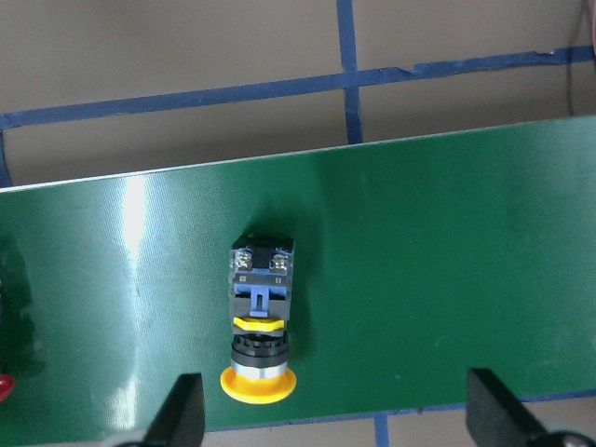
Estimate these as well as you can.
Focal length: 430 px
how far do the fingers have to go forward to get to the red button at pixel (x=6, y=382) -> About 7.3cm.
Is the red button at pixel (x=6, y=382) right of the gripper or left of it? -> Left.
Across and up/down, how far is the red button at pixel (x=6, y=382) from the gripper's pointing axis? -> Left 17.4cm and down 3.9cm.
